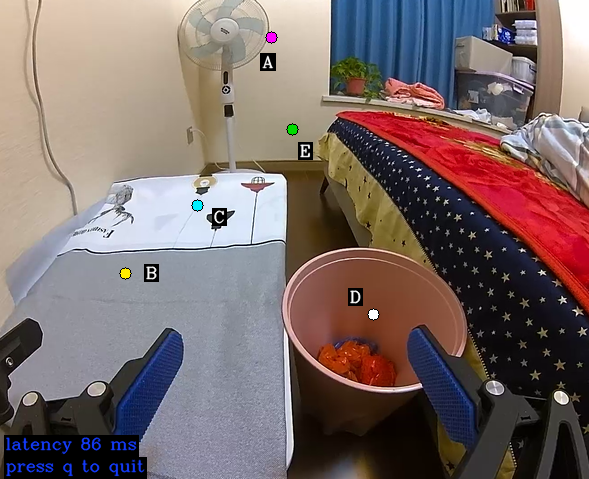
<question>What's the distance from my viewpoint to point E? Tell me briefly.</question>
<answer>Point E sits about 1.632 m away.</answer>
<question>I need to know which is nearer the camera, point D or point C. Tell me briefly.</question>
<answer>Point D sits closer.</answer>
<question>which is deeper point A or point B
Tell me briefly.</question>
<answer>I think point A.</answer>
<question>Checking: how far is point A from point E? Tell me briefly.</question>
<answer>They're about 0.612 m apart.</answer>
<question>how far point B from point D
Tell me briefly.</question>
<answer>Roughly 0.430 m.</answer>
